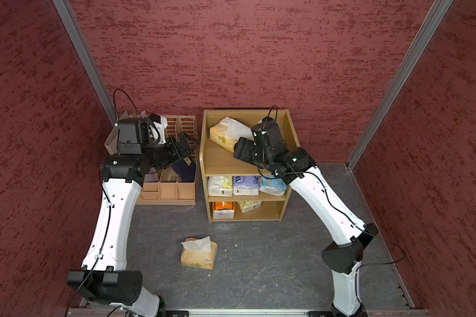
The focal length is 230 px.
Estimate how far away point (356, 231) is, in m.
0.486
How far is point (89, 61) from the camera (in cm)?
83.9
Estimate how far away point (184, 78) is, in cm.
90.8
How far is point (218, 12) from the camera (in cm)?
73.5
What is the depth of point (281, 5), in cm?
72.2
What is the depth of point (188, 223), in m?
0.999
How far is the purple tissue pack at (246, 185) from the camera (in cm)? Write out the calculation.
Edges: (232, 185), (260, 185)
True size: about 10.5 cm
Apparent size = 260 - 232 = 28 px
Depth = focal length * true size / apparent size = 230 * 10.5 / 28 = 86.2 cm
